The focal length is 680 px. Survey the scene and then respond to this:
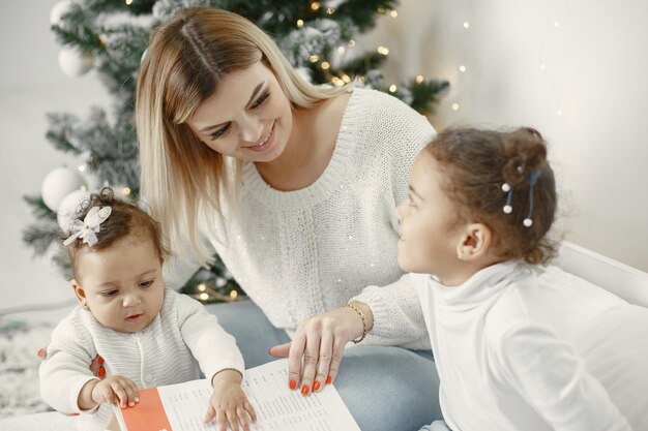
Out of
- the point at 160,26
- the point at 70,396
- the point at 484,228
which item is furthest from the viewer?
the point at 160,26

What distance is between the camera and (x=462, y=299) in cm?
102

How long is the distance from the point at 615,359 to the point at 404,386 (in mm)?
408

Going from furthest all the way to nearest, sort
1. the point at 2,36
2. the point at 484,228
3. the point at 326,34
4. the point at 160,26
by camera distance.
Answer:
the point at 2,36 > the point at 326,34 > the point at 160,26 > the point at 484,228

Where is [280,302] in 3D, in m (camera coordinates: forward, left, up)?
(1.59, 0.10, -0.20)

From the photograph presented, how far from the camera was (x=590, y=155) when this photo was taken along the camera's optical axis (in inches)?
55.5

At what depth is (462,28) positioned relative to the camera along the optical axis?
195 centimetres

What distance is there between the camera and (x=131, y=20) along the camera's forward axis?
2883 mm

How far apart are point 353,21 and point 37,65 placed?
5.56ft

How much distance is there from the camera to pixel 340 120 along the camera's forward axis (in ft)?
4.97

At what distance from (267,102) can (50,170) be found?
2.08 meters

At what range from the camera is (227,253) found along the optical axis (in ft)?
5.46

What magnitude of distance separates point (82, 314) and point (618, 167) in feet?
3.58

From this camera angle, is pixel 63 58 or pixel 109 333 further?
pixel 63 58

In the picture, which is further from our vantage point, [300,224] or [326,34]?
[326,34]

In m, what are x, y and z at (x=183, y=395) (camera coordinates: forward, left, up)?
(1.18, 0.24, -0.31)

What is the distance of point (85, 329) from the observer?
1309mm

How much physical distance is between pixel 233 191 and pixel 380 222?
1.14 ft

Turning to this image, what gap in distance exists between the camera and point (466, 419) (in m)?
1.10

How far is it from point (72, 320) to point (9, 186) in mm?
2024

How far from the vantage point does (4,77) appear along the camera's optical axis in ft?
9.89

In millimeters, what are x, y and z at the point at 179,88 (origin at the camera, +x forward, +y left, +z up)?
(1319, 280, 247)

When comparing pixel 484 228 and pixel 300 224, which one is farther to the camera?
pixel 300 224
